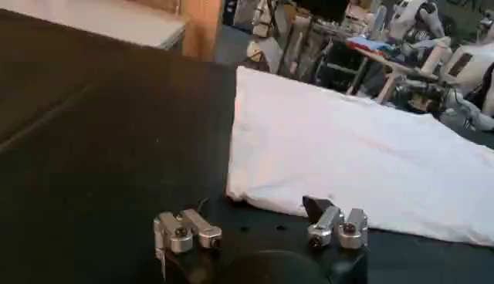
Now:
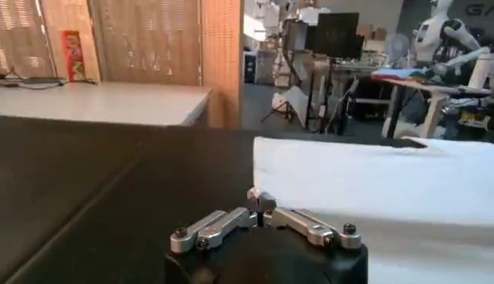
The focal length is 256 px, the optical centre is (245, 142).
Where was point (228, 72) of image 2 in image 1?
[209, 5]
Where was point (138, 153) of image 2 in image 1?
[116, 65]
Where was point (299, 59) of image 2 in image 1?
[281, 10]
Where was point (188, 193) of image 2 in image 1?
[165, 104]
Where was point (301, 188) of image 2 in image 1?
[259, 117]
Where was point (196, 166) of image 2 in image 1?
[172, 85]
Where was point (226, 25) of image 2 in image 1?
out of view
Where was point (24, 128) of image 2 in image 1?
out of view
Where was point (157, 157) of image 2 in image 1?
[135, 72]
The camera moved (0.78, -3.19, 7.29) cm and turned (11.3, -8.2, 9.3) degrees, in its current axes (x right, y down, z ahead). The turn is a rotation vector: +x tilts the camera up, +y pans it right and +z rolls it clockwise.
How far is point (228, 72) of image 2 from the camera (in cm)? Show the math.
In image 1: (209, 5)
Lens distortion: small
Without the rotation = (209, 5) rotated by (-11.3, 8.2, -9.3) degrees = (231, 70)
Shift in x = 231 − 228 = 3 px, too small to triangulate
Depth ≈ 105.1 cm
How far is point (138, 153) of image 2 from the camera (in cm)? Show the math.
In image 1: (116, 65)
Lens distortion: small
Without the rotation = (116, 65) rotated by (-11.3, 8.2, -9.3) degrees = (156, 137)
Shift in x = 156 − 138 = 18 px
Pixels from centre = 156 − 245 = -89 px
Depth = (focal length × move right − pixels from centre × move ahead) ÷ shift = (256 × 0.78 − (-89) × 7.29) ÷ 18 = (199.68 − (-648.81)) ÷ 18 = 848.49 ÷ 18 = 47.1 cm
